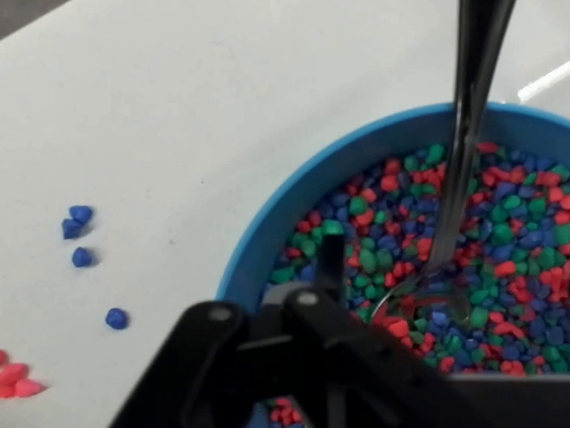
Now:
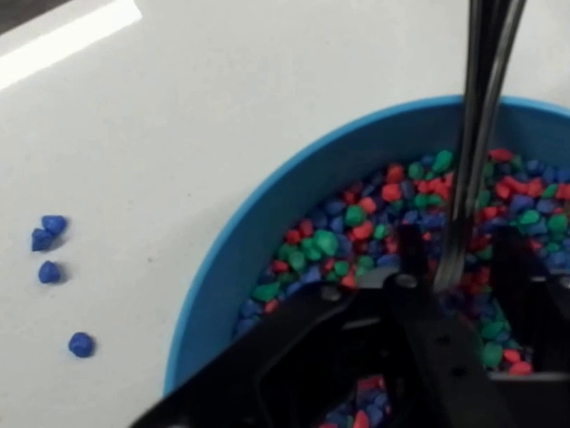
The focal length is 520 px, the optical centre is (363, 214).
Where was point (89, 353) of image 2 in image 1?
[125, 325]
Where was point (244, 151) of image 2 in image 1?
[250, 139]
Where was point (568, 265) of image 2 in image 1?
[545, 241]
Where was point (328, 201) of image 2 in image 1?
[333, 194]
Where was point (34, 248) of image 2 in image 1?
[65, 236]
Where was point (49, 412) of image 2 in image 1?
[94, 376]
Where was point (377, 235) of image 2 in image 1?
[377, 220]
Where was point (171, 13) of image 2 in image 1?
[171, 6]
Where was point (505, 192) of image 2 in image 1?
[490, 180]
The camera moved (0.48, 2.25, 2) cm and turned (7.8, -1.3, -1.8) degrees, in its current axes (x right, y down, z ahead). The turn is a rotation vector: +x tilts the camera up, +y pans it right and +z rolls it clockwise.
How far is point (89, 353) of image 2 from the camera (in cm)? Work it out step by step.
Same point in image 1: (125, 325)
Lens distortion: small
With the camera's turn undone = (125, 325) rotated by (-7.8, 1.3, 1.8) degrees = (126, 392)
Parallax in y = 392 - 353 = 39 px
Pixels from centre = 392 - 214 = 178 px
Depth = (focal length · move down - pixels from centre · move ahead) / parallax = (520 · 2.25 - 178 · 2) / 39 = (1170 - 356) / 39 = 814 / 39 = 20.9 cm
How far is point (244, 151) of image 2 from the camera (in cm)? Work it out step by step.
Same point in image 1: (250, 139)
Lens distortion: small
With the camera's turn undone = (250, 139) rotated by (-7.8, 1.3, 1.8) degrees = (265, 207)
Parallax in y = 207 - 151 = 56 px
Pixels from centre = 207 - 214 = -7 px
Depth = (focal length · move down - pixels from centre · move ahead) / parallax = (520 · 2.25 - (-7) · 2) / 56 = (1170 - (-14)) / 56 = 1184 / 56 = 21.1 cm
